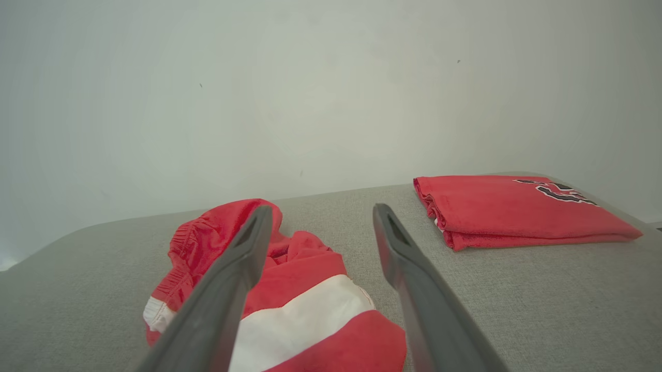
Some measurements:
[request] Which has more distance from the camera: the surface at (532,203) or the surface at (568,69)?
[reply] surface at (568,69)
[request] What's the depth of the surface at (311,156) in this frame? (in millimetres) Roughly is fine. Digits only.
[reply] 635
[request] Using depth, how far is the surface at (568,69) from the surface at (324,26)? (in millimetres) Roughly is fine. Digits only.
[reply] 532
